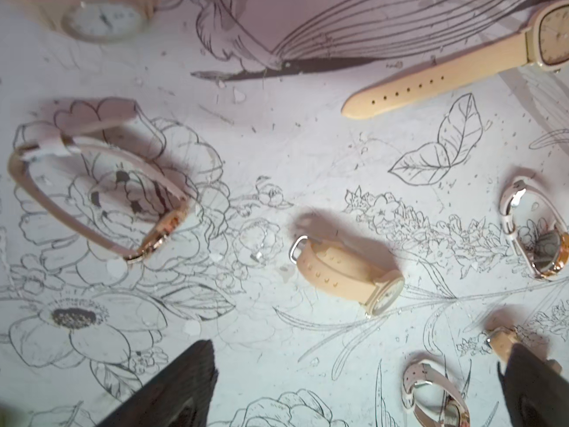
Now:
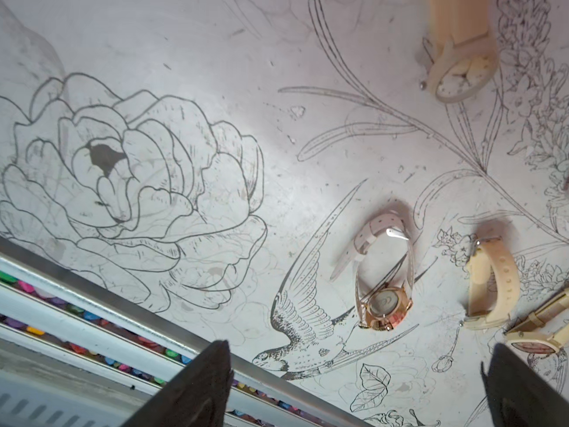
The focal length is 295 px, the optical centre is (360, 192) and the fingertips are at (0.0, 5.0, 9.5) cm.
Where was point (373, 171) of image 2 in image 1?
[381, 353]
